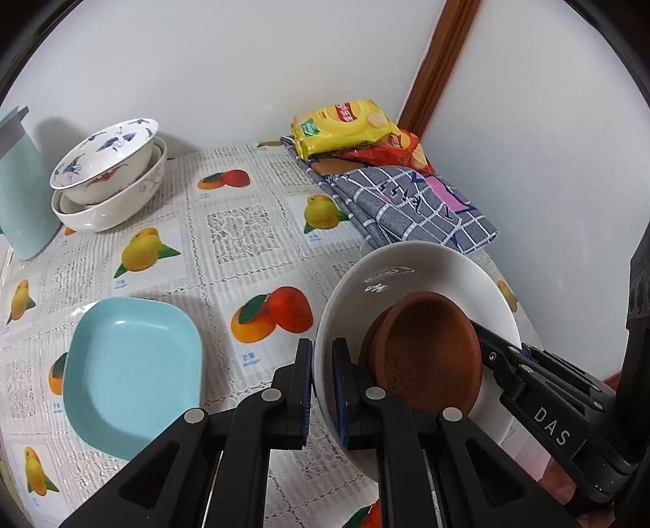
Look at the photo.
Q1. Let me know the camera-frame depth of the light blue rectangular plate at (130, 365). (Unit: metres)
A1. 0.172 metres.

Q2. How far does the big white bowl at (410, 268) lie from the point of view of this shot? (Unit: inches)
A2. 5.3 inches.

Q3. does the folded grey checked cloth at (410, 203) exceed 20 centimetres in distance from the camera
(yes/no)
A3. Yes.

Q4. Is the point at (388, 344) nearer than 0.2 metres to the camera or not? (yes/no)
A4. Yes.

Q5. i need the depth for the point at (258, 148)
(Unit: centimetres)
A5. 41.7 centimetres.

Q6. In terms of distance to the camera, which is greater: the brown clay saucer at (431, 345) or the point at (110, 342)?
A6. The point at (110, 342).

